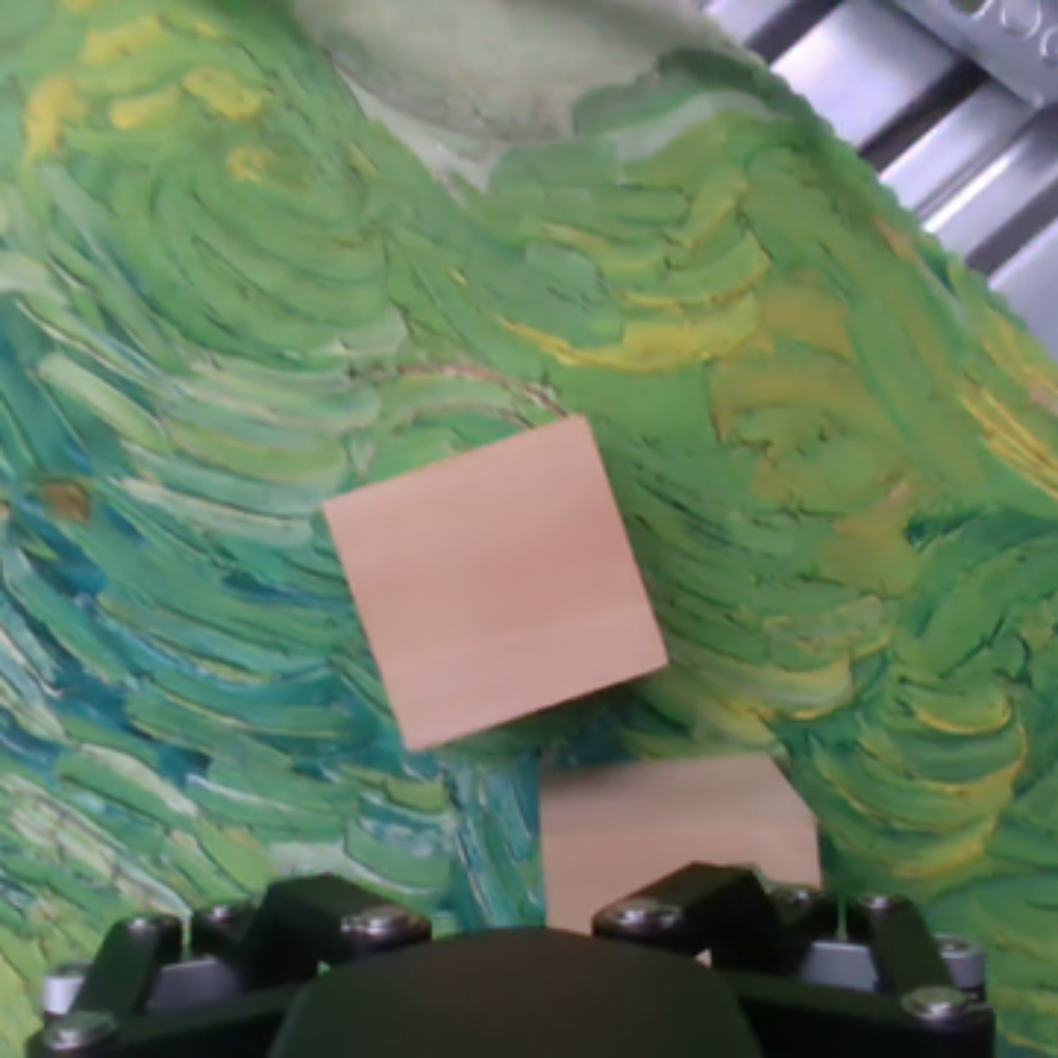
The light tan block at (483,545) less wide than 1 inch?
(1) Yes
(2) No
2
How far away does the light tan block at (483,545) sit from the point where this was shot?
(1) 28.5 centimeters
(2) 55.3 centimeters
1
